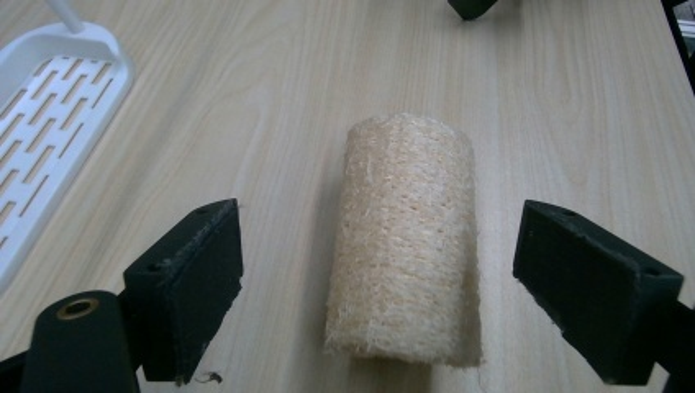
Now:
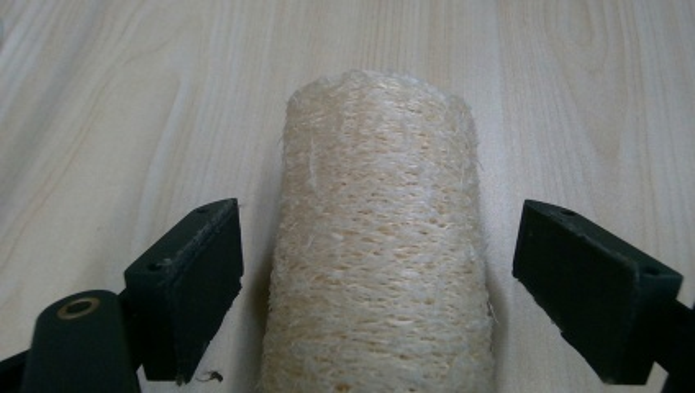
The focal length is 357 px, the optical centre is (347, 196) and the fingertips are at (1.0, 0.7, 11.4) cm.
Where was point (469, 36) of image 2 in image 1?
[476, 93]
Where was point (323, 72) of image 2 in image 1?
[365, 114]
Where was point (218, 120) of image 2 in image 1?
[288, 143]
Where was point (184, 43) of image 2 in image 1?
[263, 86]
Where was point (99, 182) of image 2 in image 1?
[200, 182]
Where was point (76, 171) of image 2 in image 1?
[184, 173]
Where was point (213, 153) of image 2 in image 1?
[283, 166]
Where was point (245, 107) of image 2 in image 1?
[307, 135]
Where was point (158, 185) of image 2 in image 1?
[243, 187]
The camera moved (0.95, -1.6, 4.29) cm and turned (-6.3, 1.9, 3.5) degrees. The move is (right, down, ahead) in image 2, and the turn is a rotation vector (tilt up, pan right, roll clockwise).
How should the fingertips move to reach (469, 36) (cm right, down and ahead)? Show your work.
Match in image 1: (476, 93)
Lens distortion: small
With the camera's turn undone = (476, 93) rotated by (6.3, -1.9, -3.5) degrees = (460, 43)
Parallax in x = 460 − 469 = -9 px, too small to triangulate
Estimated depth ≈ 14.6 cm
Right of the camera = (x − centre x) × depth / focal length = (469 − 347) × 14.6 / 357 = 5.0 cm
Down from the camera = (y − centre y) × depth / focal length = (36 − 196) × 14.6 / 357 = -6.5 cm
Offset = (right, down, depth) − fingertips = (5.0, -6.5, 14.6) − (1.0, 0.7, 11.4) = (4.0, -7.2, 3.2) cm
Between the fingers? no
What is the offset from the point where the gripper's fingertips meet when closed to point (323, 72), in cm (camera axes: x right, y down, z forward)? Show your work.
Match in image 1: (365, 114)
Lens distortion: small
With the camera's turn undone = (365, 114) rotated by (6.3, -1.9, -3.5) degrees = (347, 71)
Parallax in x = 347 − 323 = 24 px
Pixels from centre = 347 − 347 = 0 px
Depth = (focal length × move right − pixels from centre × move ahead) / parallax = (357 × 0.95 − 0 × 4.29) / 24 = (339.15 − 0) / 24 = 339.15 / 24 = 14.1 cm
Right of the camera = (x − centre x) × depth / focal length = (323 − 347) × 14.1 / 357 = -0.9 cm
Down from the camera = (y − centre y) × depth / focal length = (72 − 196) × 14.1 / 357 = -4.9 cm
Offset = (right, down, depth) − fingertips = (-0.9, -4.9, 14.1) − (1.0, 0.7, 11.4) = (-1.9, -5.6, 2.7) cm
Between the fingers? no
